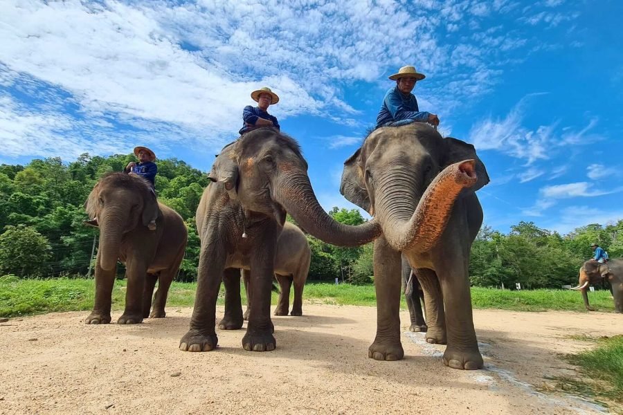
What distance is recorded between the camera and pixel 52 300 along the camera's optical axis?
10.2 metres

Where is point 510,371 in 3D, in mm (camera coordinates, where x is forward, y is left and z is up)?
(4316, -2273, -1878)

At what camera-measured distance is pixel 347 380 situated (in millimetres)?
3637

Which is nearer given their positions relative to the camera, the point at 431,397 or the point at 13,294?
the point at 431,397

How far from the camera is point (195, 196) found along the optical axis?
7588 cm

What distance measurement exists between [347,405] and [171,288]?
59.9ft

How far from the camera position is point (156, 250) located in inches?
342

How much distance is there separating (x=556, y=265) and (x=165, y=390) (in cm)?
6435

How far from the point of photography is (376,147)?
505cm

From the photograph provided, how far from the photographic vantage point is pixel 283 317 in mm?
10375

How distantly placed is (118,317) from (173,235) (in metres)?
2.28

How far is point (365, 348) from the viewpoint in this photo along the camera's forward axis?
18.2 ft

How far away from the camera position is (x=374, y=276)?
5223 millimetres

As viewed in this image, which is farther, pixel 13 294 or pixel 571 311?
pixel 571 311

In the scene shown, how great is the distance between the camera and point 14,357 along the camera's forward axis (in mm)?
4508

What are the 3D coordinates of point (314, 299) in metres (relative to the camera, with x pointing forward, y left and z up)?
(18.44, -0.15, -4.51)

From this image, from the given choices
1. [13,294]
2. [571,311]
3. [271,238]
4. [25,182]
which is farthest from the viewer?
[25,182]

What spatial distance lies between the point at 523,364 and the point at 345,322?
525cm

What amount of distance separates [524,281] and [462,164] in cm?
6046

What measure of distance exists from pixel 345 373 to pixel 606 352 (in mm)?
3664

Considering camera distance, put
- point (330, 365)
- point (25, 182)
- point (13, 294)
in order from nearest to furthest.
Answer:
1. point (330, 365)
2. point (13, 294)
3. point (25, 182)

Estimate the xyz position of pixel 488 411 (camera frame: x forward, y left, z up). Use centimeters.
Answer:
(295, -138, -159)

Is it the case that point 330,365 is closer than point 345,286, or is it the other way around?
point 330,365
